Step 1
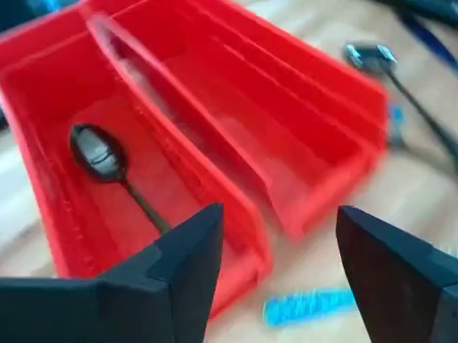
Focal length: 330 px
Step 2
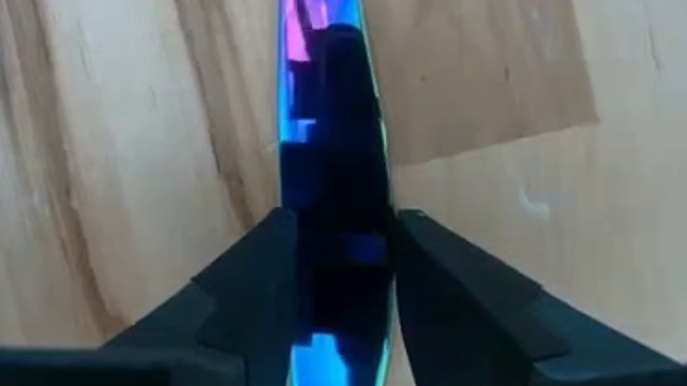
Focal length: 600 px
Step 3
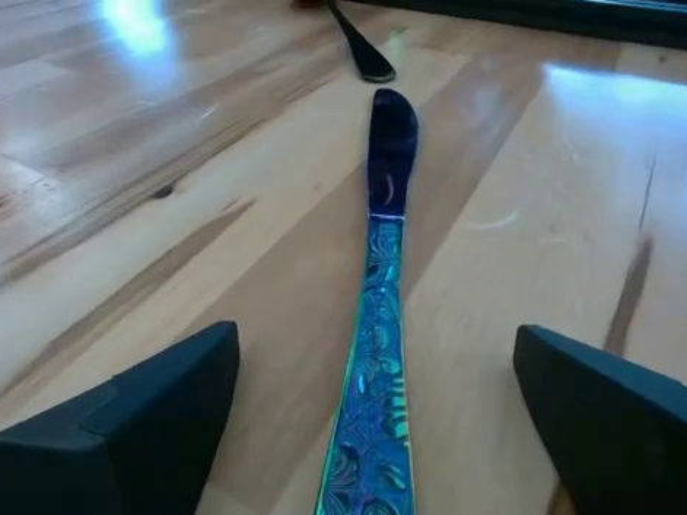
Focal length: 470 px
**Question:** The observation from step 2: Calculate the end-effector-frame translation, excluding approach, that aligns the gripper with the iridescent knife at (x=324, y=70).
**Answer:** Getting the TCP in line with the iridescent knife at (x=324, y=70) takes 0.004 m to the left and 0.030 m up.

